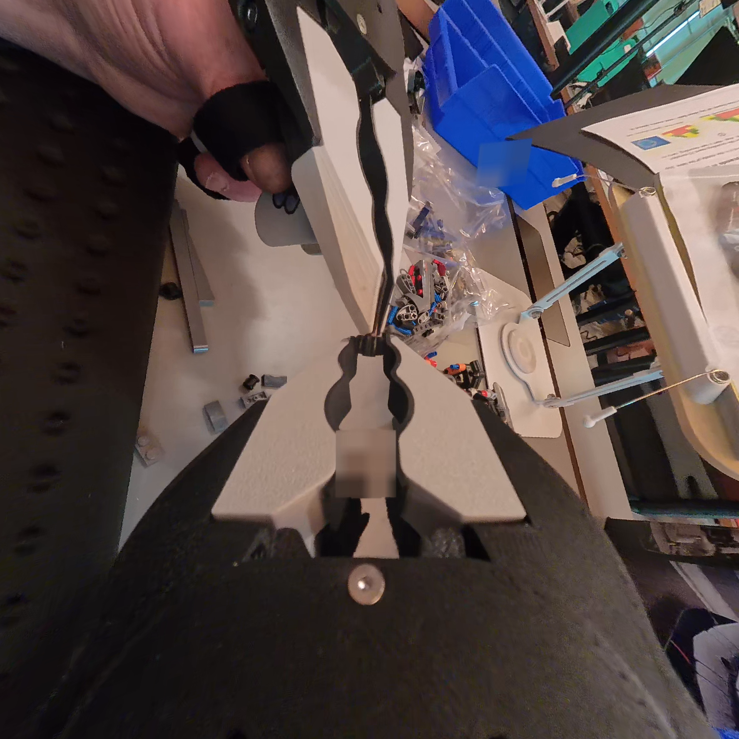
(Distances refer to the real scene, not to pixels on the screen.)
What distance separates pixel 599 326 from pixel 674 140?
2.440m

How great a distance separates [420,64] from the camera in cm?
50.2

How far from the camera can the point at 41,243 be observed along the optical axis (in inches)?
5.57

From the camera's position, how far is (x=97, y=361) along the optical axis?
14.3 cm

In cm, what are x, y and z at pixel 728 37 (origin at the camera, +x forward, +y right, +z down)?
(128.6, 148.7, -137.8)

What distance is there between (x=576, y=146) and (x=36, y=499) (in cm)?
56.3

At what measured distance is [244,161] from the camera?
0.408ft

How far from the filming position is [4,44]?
15.5 cm

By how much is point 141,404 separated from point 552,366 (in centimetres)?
52.1

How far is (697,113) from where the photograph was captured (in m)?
0.369

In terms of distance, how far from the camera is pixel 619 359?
223.4 cm

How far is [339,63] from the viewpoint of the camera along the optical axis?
10.9 centimetres

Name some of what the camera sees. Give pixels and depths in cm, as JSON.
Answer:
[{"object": "booklet", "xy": [679, 132], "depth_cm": 35.2}, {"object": "pale worktop", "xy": [259, 304], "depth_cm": 22.2}, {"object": "open parts bag", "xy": [432, 296], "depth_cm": 33.1}]

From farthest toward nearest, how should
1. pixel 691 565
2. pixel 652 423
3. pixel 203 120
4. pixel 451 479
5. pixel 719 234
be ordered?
pixel 652 423, pixel 691 565, pixel 719 234, pixel 203 120, pixel 451 479

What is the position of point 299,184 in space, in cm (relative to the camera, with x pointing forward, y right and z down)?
(10.8, -2.4, -6.4)

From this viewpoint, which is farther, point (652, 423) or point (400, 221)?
point (652, 423)

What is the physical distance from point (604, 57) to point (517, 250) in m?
2.574
